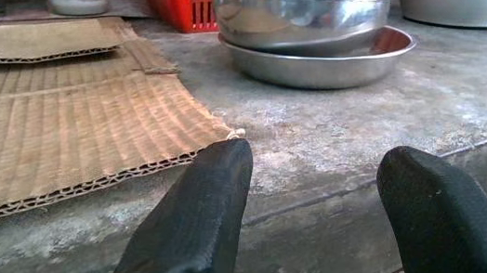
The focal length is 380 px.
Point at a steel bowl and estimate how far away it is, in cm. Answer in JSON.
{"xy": [364, 66], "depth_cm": 27.6}
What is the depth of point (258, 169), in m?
0.182
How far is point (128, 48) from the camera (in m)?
0.340
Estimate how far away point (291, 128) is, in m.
0.224
